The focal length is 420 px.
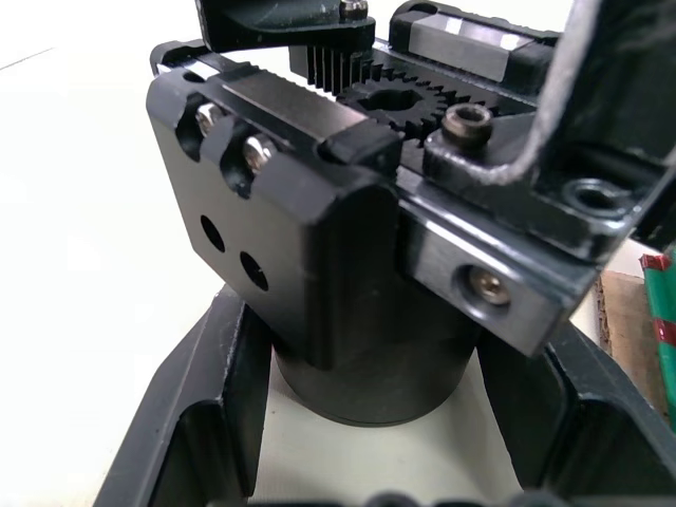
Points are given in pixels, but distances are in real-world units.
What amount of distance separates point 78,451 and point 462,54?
10.4 cm

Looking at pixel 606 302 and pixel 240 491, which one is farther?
pixel 606 302

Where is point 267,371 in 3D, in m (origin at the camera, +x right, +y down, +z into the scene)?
(-0.013, 0.022, 0.078)

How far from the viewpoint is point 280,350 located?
0.261 ft

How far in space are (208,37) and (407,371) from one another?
2.57 inches

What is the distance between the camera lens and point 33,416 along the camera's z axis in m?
0.085

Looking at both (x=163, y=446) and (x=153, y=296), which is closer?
(x=163, y=446)

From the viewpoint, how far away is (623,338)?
100 millimetres

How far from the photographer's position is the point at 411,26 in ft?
0.244

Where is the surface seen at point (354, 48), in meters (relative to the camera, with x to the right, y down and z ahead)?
(0.003, -0.038, 0.077)

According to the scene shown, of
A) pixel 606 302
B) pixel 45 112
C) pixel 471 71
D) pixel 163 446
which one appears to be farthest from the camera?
pixel 45 112

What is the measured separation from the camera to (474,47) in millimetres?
71

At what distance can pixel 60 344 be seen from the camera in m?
0.097

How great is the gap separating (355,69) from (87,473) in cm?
9.1

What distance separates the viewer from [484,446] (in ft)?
0.278

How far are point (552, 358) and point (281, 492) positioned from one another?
0.055 metres

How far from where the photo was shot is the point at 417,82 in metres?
0.069

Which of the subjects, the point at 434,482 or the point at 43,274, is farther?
the point at 43,274

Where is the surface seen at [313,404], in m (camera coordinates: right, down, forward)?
(-0.005, 0.031, 0.085)

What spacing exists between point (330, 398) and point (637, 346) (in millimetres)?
76

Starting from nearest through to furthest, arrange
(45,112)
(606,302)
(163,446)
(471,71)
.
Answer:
(163,446) < (471,71) < (606,302) < (45,112)

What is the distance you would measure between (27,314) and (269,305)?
82mm

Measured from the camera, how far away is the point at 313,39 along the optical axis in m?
0.075
